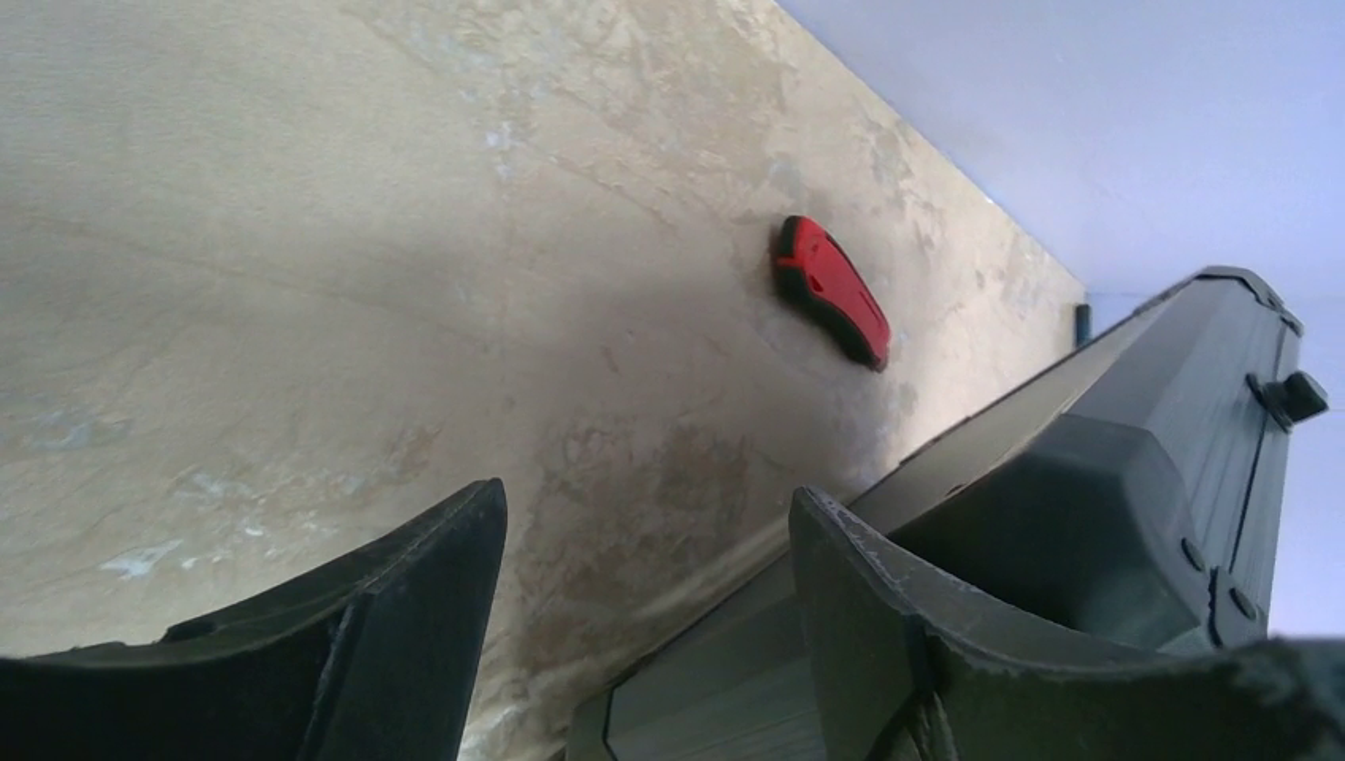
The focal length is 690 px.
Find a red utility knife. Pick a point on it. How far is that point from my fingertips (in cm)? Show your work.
Where the fingertips would meet: at (647, 496), depth ≈ 14.8 cm
Red utility knife: at (819, 281), depth ≈ 36.0 cm
Forward = object depth - fingertip depth = 36.0 - 14.8 = 21.2 cm
Right of the fingertips ≈ 8.0 cm
Down from the fingertips ≈ -7.8 cm
Total distance = √(forward² + right² + down²) = √(21.2² + 8.0² + (-7.8)²) = 24.0 cm
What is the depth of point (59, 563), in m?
0.161
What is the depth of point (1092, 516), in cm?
13.2
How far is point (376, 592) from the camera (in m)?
0.086
